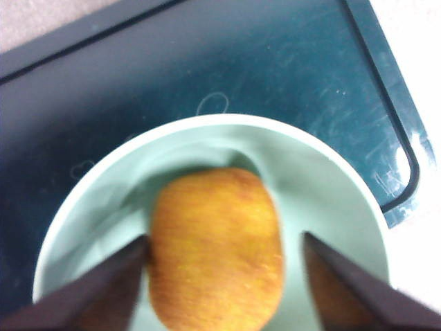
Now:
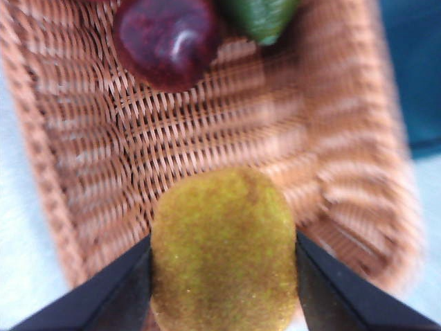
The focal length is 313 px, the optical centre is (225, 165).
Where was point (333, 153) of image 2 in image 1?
out of view
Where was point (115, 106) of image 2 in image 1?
out of view
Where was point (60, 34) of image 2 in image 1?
out of view
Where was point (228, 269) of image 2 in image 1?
moved
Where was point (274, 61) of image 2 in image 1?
out of view
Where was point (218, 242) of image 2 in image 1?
moved
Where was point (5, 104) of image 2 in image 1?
out of view
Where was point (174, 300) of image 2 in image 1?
moved
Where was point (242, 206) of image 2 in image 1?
moved
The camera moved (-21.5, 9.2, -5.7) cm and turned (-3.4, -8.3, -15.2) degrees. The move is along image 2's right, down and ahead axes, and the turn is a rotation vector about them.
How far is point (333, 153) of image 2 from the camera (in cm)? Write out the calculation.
Match in image 1: out of view, so can't triangulate
Depth by eye ~ 20.1 cm
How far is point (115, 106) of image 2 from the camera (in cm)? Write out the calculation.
Match in image 1: out of view, so can't triangulate
Depth by eye ~ 22.5 cm
